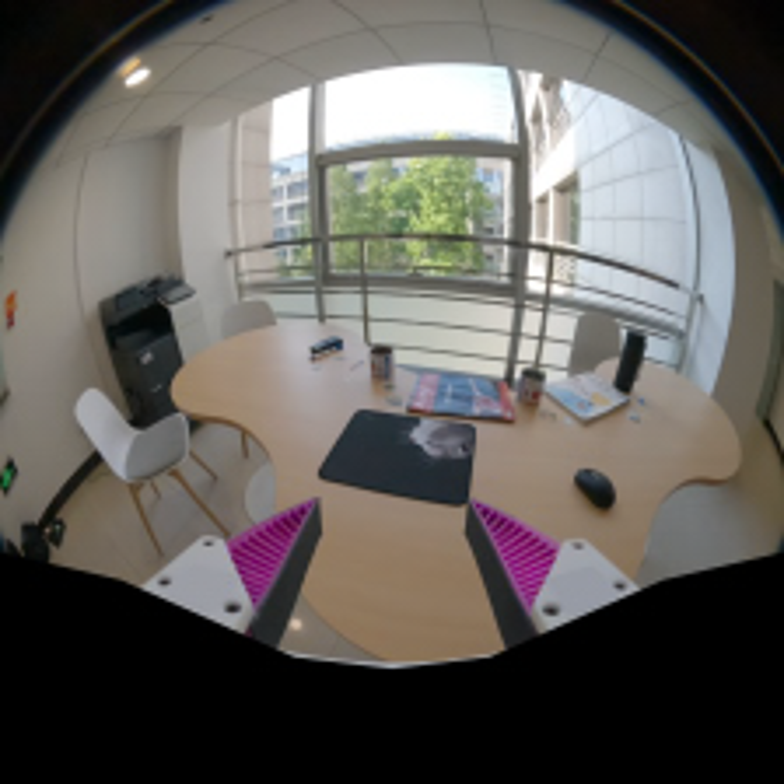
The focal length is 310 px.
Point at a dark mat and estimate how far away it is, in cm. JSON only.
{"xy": [397, 456], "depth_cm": 63.0}
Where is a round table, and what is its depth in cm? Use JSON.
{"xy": [334, 561], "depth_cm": 41.9}
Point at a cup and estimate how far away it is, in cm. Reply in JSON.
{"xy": [383, 362], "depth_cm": 89.8}
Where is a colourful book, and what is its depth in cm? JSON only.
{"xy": [460, 397], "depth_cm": 82.6}
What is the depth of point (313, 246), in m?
2.173
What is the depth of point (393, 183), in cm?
183.5
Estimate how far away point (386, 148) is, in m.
1.666
